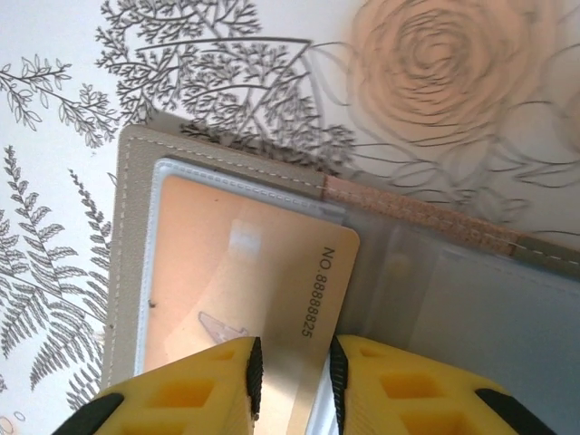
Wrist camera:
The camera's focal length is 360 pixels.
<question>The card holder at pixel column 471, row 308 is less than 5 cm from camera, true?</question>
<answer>nope</answer>
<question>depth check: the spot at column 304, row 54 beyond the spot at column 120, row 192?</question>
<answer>nope</answer>
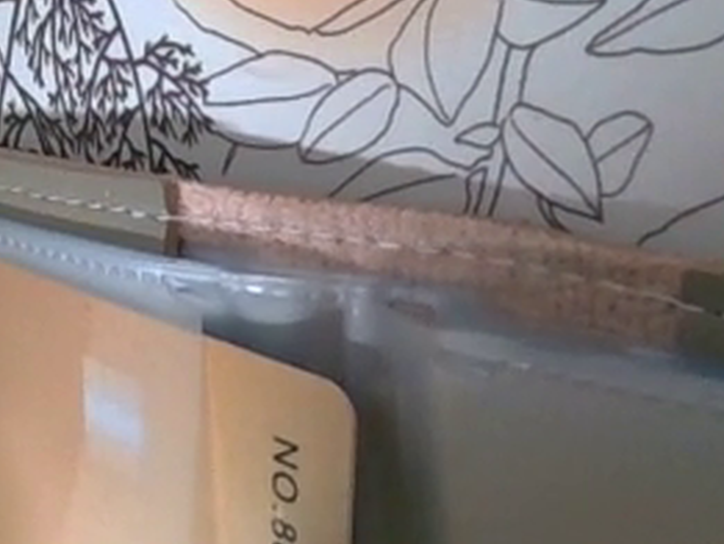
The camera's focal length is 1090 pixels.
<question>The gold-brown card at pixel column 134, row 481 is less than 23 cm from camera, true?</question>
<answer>yep</answer>
